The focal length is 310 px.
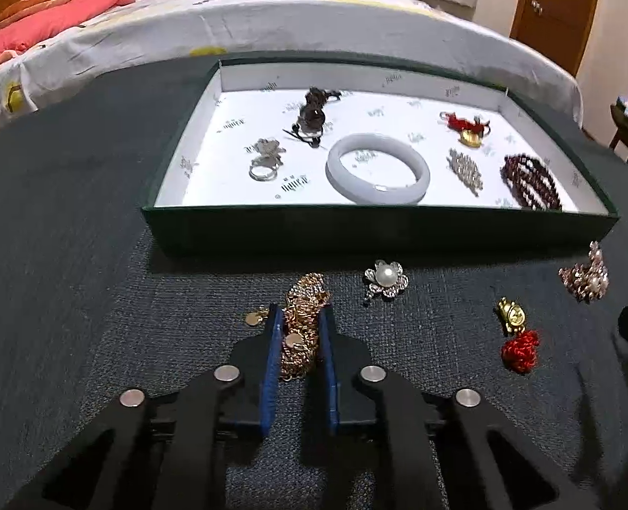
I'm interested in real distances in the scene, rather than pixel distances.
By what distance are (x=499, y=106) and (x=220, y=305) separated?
0.367 meters

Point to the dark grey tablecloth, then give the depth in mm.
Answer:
(51, 266), 134 mm

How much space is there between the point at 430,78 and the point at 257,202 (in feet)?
0.791

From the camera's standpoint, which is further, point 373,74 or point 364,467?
point 373,74

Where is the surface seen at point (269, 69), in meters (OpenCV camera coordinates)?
(-0.041, -0.178, 0.255)

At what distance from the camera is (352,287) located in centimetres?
14.5

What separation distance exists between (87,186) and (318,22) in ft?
1.480

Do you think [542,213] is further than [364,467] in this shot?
Yes

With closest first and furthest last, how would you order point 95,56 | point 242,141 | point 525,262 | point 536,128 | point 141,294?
point 141,294 < point 525,262 < point 242,141 < point 536,128 < point 95,56

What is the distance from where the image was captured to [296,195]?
0.178m

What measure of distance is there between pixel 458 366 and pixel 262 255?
107mm

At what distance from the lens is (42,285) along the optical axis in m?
0.126

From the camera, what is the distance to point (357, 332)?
13.2 cm

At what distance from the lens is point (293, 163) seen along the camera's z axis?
19.8 centimetres

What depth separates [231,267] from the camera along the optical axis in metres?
0.146

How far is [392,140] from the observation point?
0.683 feet

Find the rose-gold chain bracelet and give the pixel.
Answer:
(303, 316)

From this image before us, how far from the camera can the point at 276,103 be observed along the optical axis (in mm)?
250

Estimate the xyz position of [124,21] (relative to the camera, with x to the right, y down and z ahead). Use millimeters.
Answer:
(-374, -460, 389)
